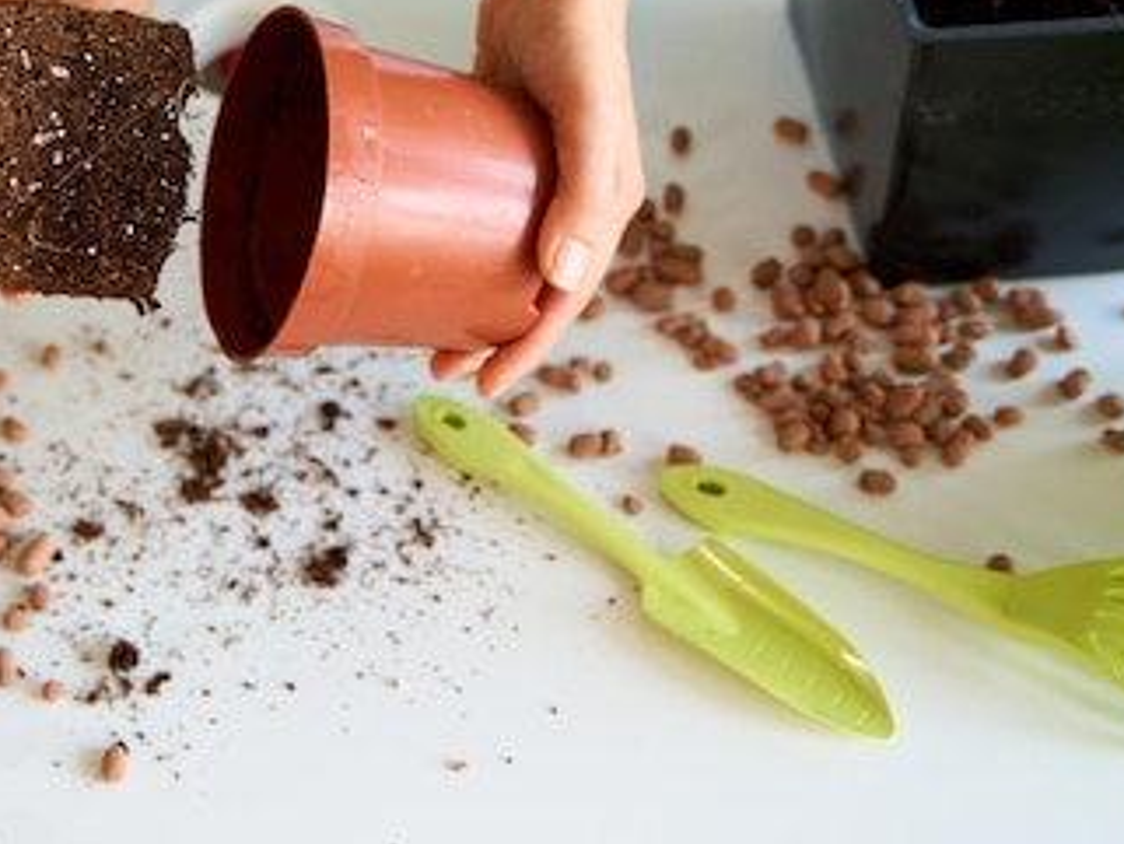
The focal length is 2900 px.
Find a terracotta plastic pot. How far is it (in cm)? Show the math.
Location: (365, 201)
Edges: (211, 155), (530, 246)
Span in pixels = √((530 − 211)² + (246 − 155)²) = 332 px
Actual span ≈ 10.3 cm
Depth = focal length × actual span ÷ span in pixels = 2900 × 10.3 ÷ 332 = 90.0 cm
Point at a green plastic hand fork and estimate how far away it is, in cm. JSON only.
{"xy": [1034, 607], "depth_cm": 97.0}
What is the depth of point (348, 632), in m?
1.001
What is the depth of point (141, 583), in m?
1.025
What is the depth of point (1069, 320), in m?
1.069
